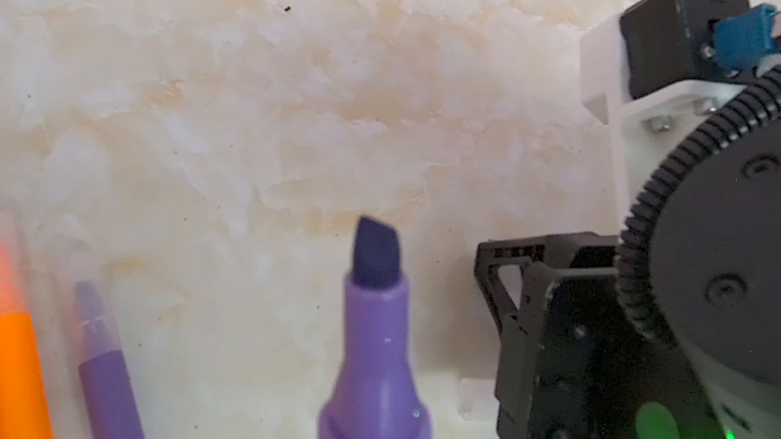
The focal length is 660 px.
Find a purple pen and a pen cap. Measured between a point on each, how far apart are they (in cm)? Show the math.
Purple pen: at (377, 430), depth ≈ 7.7 cm
Pen cap: at (76, 267), depth ≈ 24.5 cm
Gap in the image plane ≈ 11.2 cm
Depth gap = 24.5 - 7.7 = 16.8 cm
Distance = √(gap in the image plane² + depth gap²) = √(11.2² + 16.8²) = 20.2 cm
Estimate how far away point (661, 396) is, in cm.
17.9
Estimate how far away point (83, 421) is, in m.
0.23
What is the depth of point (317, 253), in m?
0.28
